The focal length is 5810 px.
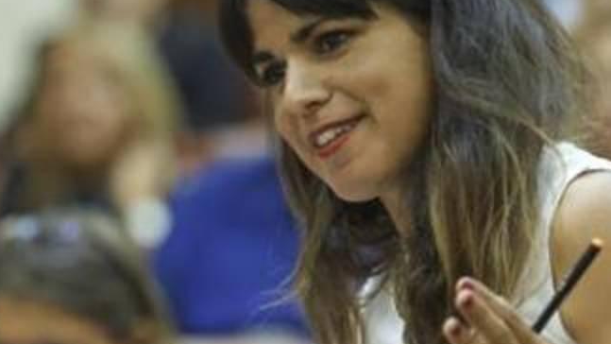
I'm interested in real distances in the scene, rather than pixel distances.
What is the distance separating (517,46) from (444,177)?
209mm

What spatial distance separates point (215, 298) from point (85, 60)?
199 centimetres

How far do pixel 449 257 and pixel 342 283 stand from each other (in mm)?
566

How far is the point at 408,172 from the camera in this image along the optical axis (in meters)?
5.62

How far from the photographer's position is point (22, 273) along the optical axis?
33.1 feet

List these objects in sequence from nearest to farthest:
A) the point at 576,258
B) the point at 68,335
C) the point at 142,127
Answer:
the point at 576,258 → the point at 68,335 → the point at 142,127

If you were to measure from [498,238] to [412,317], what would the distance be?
0.61ft

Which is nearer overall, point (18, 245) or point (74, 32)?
point (18, 245)

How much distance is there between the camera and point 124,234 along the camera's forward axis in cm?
1030

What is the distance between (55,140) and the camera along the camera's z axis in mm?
15460

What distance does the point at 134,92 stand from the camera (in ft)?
50.4

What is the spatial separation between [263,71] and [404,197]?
0.21 meters

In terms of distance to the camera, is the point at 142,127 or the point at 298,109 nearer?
the point at 298,109

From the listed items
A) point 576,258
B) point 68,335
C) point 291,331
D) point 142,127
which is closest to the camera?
point 576,258

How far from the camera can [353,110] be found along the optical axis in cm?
553

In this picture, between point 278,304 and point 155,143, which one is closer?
point 278,304

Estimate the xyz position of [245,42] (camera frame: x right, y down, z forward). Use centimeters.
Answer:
(-6, -13, 584)

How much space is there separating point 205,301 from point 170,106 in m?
2.09

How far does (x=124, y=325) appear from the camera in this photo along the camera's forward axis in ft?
32.6

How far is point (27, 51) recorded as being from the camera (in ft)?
64.7

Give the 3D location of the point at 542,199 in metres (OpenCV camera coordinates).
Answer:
(0.22, 0.03, 5.47)

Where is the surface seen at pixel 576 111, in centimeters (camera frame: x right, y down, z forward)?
(27, -6, 577)

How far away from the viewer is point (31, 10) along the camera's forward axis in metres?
20.0
